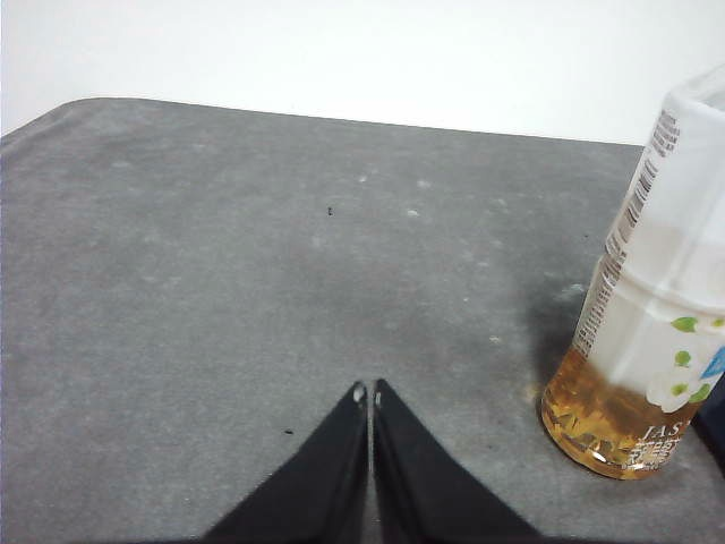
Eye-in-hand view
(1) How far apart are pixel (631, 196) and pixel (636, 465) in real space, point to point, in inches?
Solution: 4.9 inches
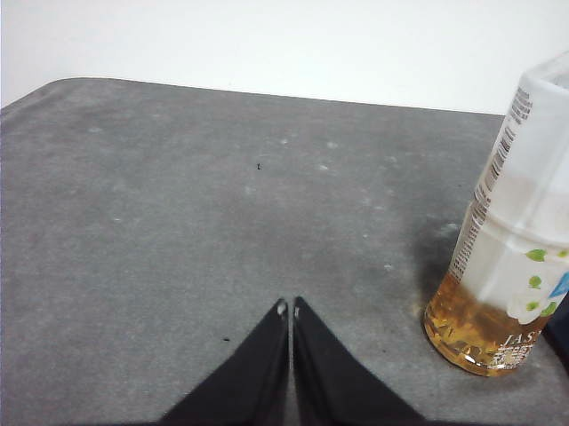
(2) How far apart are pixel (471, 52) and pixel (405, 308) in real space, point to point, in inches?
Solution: 21.1 inches
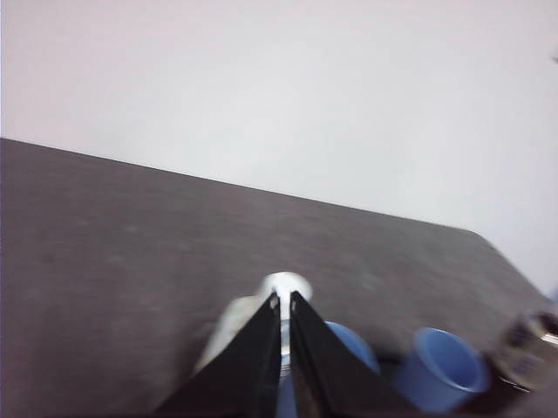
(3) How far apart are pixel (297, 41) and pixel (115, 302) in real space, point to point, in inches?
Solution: 20.2 inches
